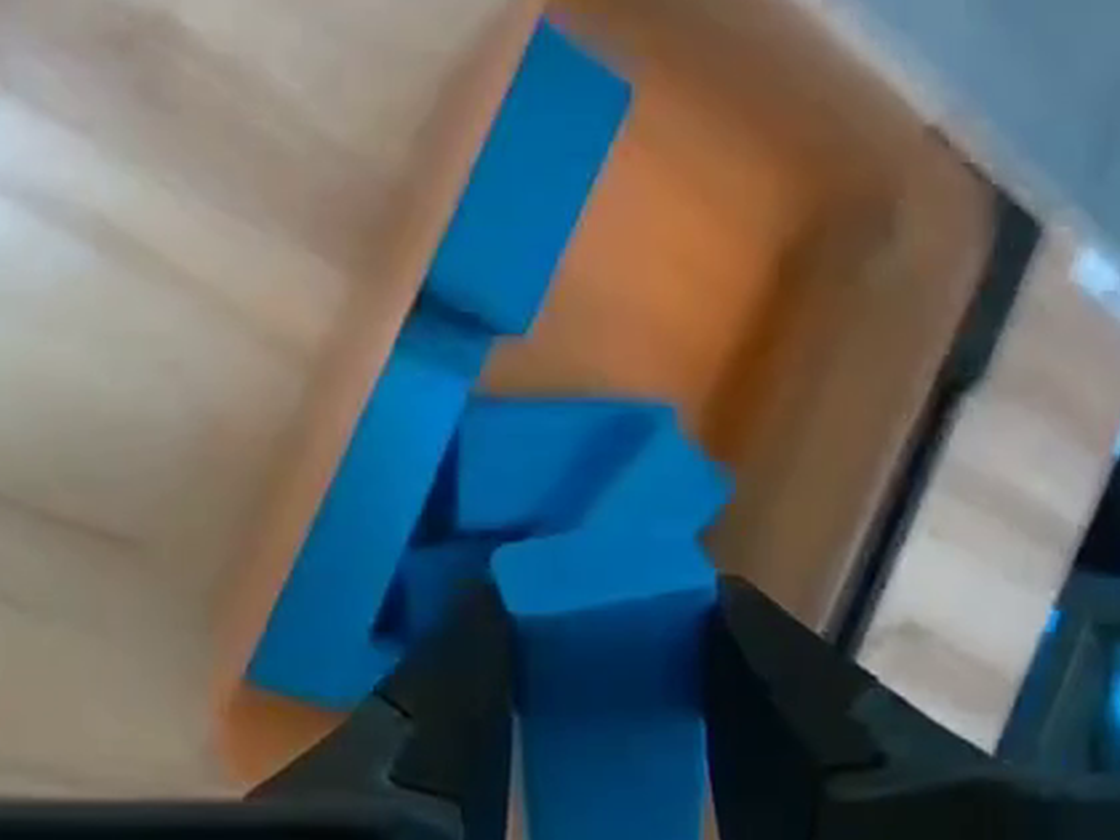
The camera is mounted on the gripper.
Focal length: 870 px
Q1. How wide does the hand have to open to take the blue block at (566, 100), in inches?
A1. Something like 1.0 inches.

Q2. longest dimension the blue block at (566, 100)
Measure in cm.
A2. Around 6.1 centimeters long.

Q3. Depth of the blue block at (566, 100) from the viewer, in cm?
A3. Approximately 18.2 centimeters.

